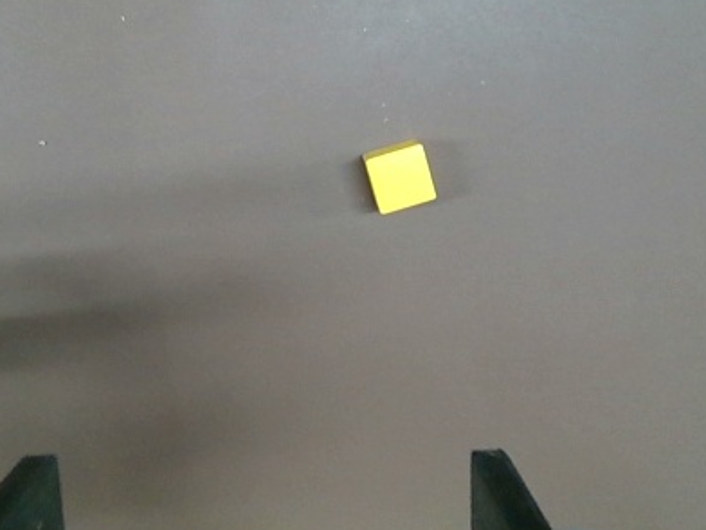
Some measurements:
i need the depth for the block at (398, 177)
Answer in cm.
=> 59.5
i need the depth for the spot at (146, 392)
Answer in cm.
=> 68.1
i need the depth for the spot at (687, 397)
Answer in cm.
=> 70.5
